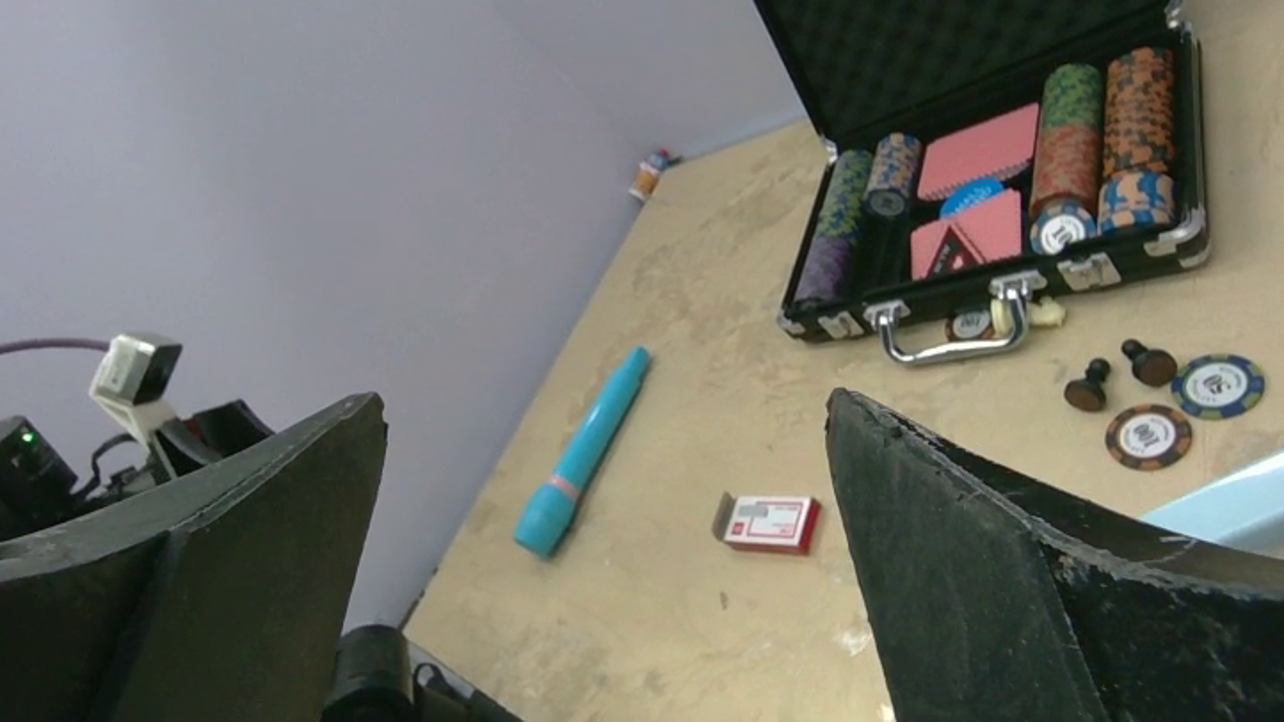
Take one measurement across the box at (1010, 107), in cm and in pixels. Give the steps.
Physical size ≈ 31.5 cm
Edge pixels: (816, 128), (1200, 87)
Size in pixels = √((1200 − 816)² + (128 − 87)²) = 386 px
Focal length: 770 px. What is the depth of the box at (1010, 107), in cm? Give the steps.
Depth = focal length × physical size / size in pixels = 770 × 31.5 / 386 = 62.8 cm
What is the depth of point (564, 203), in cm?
109.7
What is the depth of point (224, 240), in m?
0.840
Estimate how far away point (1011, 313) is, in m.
0.497
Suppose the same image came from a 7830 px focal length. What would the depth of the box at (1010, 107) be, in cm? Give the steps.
Depth = focal length × physical size / size in pixels = 7830 × 31.5 / 386 = 639.0 cm
